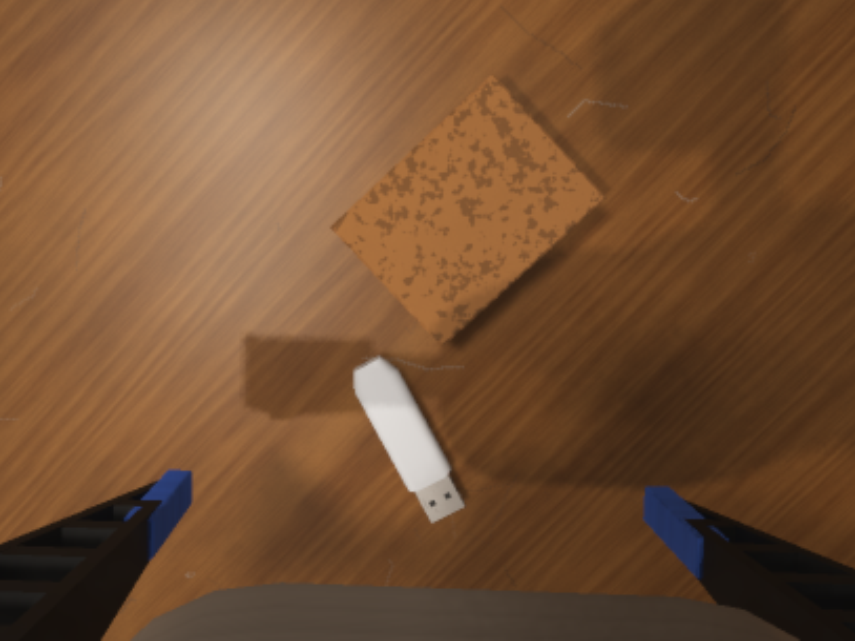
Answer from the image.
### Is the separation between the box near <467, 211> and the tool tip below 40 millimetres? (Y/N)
N

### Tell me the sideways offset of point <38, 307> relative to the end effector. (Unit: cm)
11.9 centimetres left

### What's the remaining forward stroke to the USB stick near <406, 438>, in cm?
4.3 centimetres

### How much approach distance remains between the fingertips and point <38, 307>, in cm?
5.2 centimetres

